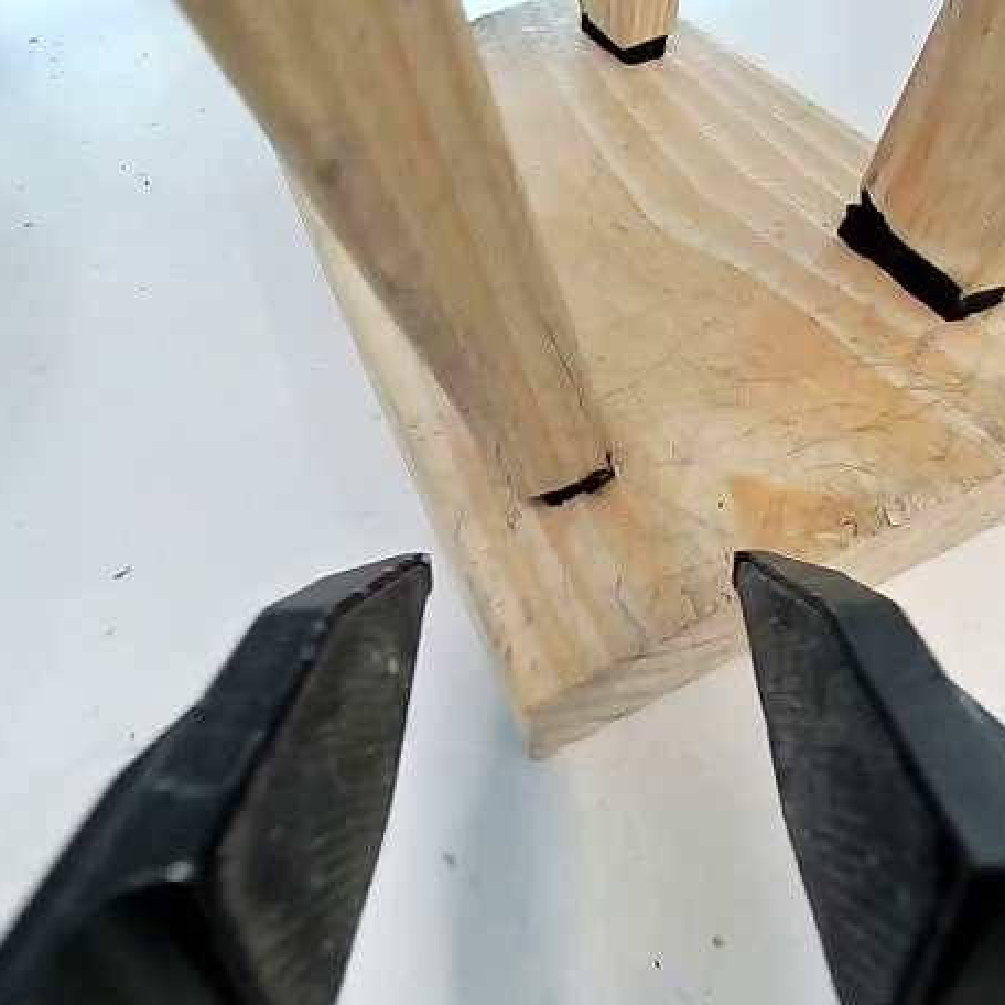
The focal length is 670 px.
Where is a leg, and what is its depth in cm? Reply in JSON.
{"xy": [393, 104], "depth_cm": 6.5}
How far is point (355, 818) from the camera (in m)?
0.074
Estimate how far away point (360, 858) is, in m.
0.075
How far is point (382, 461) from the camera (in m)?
0.162
